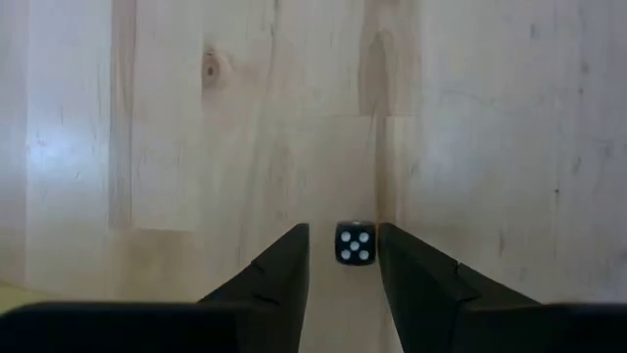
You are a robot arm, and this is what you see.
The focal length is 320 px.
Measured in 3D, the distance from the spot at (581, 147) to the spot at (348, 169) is 3.1 inches.
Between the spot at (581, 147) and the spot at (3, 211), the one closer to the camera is the spot at (581, 147).
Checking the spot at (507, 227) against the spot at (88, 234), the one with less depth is the spot at (507, 227).
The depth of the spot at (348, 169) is 4.8 inches.
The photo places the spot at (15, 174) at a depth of 5.8 inches.
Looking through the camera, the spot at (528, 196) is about 4.3 inches away.
